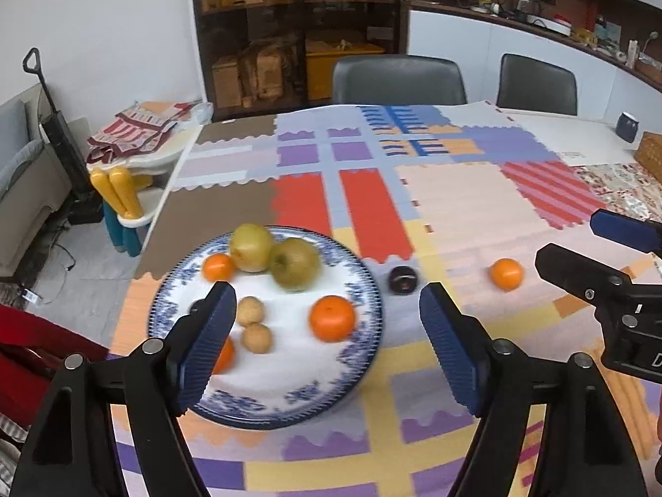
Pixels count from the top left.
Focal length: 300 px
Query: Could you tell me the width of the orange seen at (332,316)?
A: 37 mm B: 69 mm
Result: A
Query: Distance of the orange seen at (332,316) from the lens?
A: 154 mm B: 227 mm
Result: B
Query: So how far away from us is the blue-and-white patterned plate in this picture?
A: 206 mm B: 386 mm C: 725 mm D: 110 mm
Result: A
